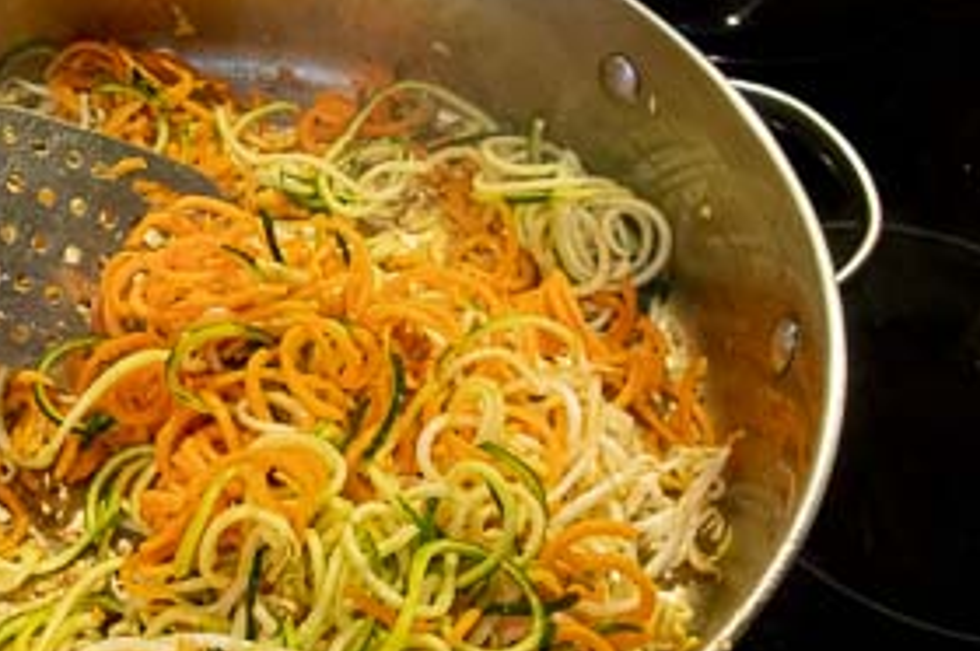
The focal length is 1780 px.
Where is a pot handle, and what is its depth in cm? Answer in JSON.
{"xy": [831, 159], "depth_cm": 42.2}
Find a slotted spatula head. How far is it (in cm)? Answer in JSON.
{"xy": [29, 225], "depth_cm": 42.0}
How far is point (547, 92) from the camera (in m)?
0.468
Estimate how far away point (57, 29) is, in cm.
48.8
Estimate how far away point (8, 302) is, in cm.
41.7
